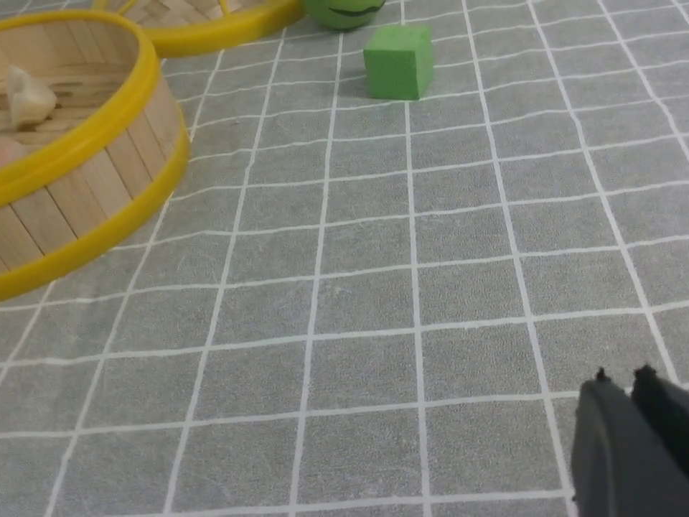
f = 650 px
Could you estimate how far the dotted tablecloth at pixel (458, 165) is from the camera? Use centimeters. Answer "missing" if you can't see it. missing
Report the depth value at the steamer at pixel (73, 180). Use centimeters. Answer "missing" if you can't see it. 34.0
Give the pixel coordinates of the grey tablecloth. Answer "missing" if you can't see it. (467, 287)
